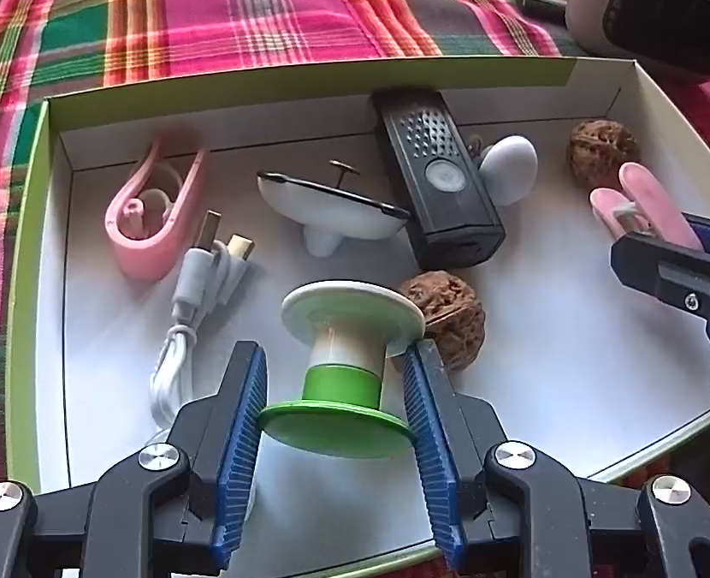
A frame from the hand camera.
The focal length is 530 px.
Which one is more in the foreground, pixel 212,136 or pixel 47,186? Pixel 47,186
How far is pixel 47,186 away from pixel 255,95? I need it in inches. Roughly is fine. 3 inches
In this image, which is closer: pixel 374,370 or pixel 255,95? Pixel 374,370
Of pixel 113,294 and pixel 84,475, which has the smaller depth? Pixel 84,475
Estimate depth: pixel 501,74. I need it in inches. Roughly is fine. 7 inches
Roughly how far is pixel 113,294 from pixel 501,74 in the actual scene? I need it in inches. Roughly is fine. 6 inches
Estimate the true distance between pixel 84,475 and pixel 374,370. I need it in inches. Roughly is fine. 3 inches
